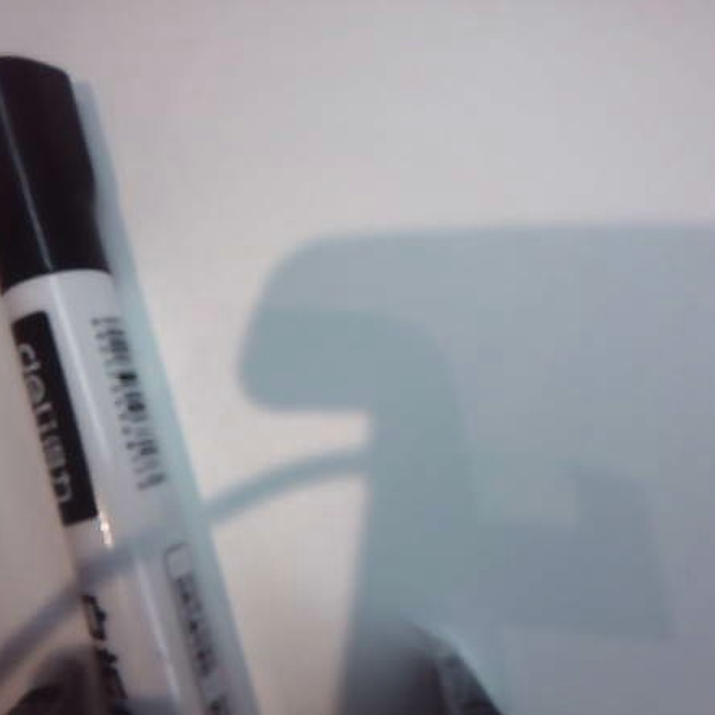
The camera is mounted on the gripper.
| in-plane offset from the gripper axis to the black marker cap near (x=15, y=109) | left: 0.034 m, up: 0.062 m |
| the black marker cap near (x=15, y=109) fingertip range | 0.081 m |
